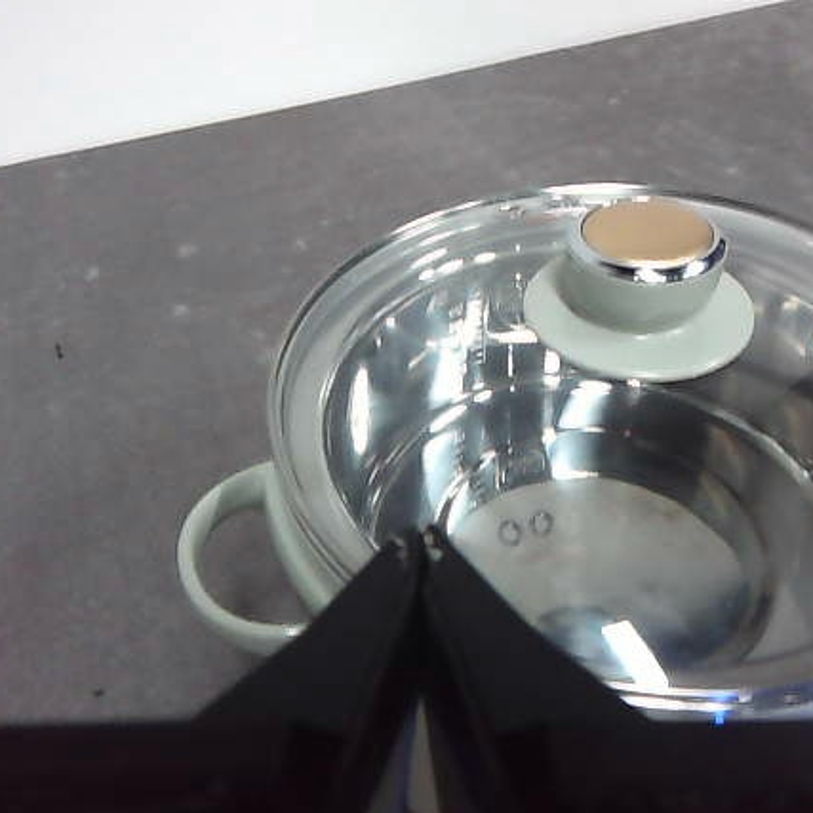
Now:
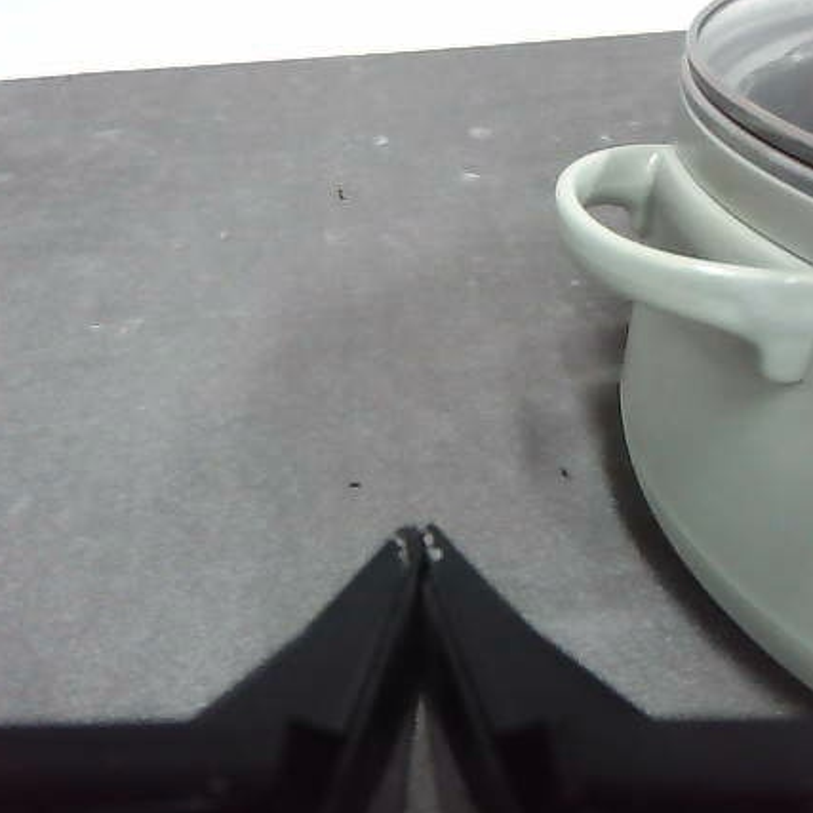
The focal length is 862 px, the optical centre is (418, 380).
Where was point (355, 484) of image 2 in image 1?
[98, 693]
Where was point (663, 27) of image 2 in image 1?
[351, 84]
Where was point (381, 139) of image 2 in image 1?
[92, 272]
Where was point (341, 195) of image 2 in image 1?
[60, 352]
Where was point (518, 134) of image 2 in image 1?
[222, 248]
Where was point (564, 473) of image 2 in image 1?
hidden
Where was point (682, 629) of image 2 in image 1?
hidden
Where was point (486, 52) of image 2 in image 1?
[187, 139]
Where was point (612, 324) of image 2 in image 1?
hidden
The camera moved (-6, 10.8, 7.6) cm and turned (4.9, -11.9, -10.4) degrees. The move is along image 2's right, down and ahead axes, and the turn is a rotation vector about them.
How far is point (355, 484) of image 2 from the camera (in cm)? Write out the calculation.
Same point in image 1: (98, 693)
Lens distortion: small
Corrected for the turn = (98, 693) rotated by (-4.9, 11.9, 10.4) degrees = (227, 711)
Disparity in y = 711 - 484 = 227 px
Pixels from centre = 711 - 380 = 331 px
Depth = (focal length · move down - pixels from centre · move ahead) / disparity = (862 · 10.8 - 331 · 7.6) / 227 = (9309.6 - 2515.6) / 227 = 6794 / 227 = 29.9 cm
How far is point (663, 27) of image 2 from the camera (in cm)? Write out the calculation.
Same point in image 1: (351, 84)
Lens distortion: small
Corrected for the turn = (351, 84) rotated by (-4.9, 11.9, 10.4) degrees = (577, 170)
Disparity in y = 170 - 27 = 143 px
Pixels from centre = 170 - 380 = -210 px
Depth = (focal length · move down - pixels from centre · move ahead) / disparity = (862 · 10.8 - (-210) · 7.6) / 143 = (9309.6 - (-1596)) / 143 = 10905.6 / 143 = 76.3 cm
